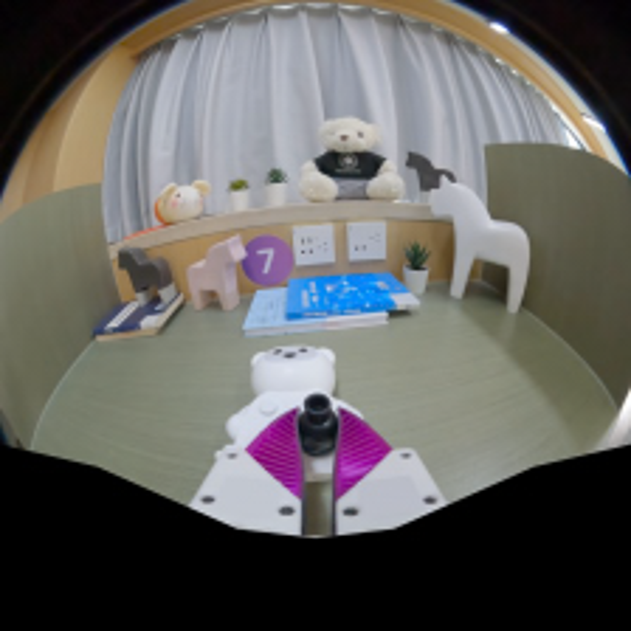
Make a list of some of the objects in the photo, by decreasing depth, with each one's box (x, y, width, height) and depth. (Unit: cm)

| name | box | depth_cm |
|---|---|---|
| small potted plant | [228, 180, 20, 31] | 56.7 |
| small potted plant | [265, 169, 22, 37] | 53.9 |
| purple round sign | [242, 234, 51, 53] | 53.1 |
| dark gray horse figurine | [406, 152, 50, 40] | 52.2 |
| white wall socket | [346, 223, 40, 39] | 51.5 |
| white wall socket | [293, 225, 42, 40] | 51.3 |
| white teddy bear | [299, 118, 107, 85] | 51.1 |
| white bear figurine | [155, 180, 56, 45] | 49.2 |
| small potted plant | [403, 242, 28, 54] | 49.0 |
| blue book | [287, 273, 133, 45] | 45.7 |
| pink horse figurine | [186, 237, 62, 73] | 45.5 |
| blue book | [242, 287, 147, 51] | 44.7 |
| dark gray horse figurine | [118, 248, 59, 56] | 44.3 |
| dark blue book | [93, 293, 90, 45] | 42.9 |
| white horse figurine | [431, 177, 99, 136] | 39.4 |
| white bear figurine | [251, 346, 84, 48] | 22.9 |
| white teddy bear | [225, 346, 110, 99] | 22.5 |

